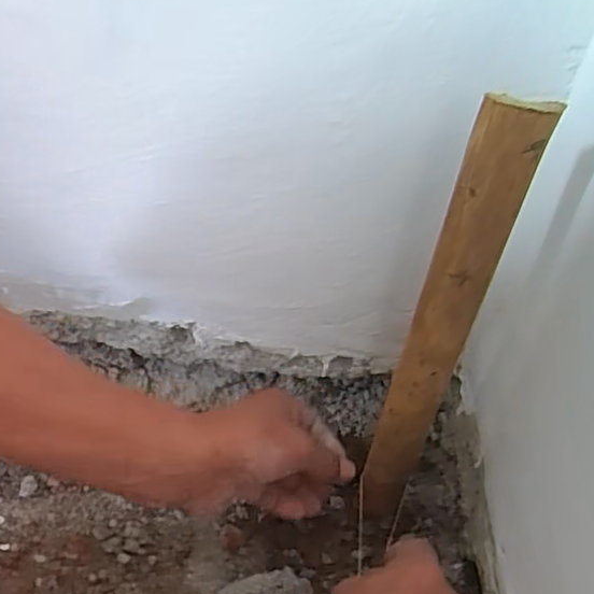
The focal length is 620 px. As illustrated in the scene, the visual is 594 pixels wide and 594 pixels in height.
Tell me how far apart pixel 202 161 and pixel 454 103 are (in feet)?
0.506

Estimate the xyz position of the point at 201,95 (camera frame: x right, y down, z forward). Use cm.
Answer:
(-5.5, -11.6, 35.3)

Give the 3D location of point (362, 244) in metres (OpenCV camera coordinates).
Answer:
(0.045, -0.036, 0.422)

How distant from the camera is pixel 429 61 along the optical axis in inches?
13.39

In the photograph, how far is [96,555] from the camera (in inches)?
18.26

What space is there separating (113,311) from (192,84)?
0.192 m

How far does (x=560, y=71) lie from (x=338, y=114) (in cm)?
12.3

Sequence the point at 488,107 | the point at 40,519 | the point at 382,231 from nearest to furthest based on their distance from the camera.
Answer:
the point at 488,107, the point at 382,231, the point at 40,519

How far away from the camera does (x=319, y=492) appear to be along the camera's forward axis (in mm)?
450

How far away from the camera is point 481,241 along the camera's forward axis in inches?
12.45

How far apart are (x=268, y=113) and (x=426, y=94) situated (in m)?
0.092

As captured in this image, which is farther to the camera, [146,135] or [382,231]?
[382,231]

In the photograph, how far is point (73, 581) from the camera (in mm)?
445

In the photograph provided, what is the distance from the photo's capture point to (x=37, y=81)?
1.155 ft

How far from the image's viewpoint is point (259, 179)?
0.392m

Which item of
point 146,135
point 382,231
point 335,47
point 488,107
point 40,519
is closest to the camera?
point 488,107

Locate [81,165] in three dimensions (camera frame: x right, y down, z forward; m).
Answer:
(-0.135, -0.083, 0.386)

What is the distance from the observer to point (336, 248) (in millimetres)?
425

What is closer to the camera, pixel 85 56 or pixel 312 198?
pixel 85 56

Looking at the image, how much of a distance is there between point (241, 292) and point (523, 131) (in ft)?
0.776

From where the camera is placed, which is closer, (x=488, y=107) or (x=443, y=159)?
(x=488, y=107)

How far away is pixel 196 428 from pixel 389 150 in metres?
0.204

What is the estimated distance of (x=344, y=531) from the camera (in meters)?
0.487
